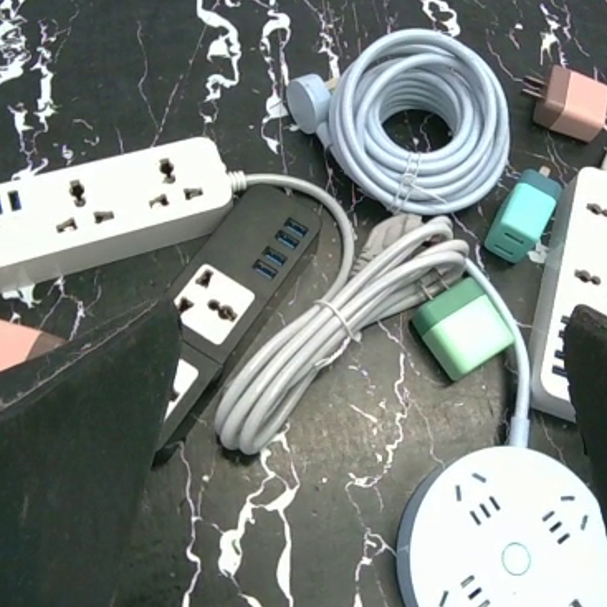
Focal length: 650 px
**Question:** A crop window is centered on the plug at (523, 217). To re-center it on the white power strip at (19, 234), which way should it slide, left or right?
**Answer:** Left.

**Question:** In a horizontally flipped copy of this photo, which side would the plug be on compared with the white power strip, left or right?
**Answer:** Left.

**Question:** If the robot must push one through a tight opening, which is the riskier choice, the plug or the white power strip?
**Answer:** The white power strip.

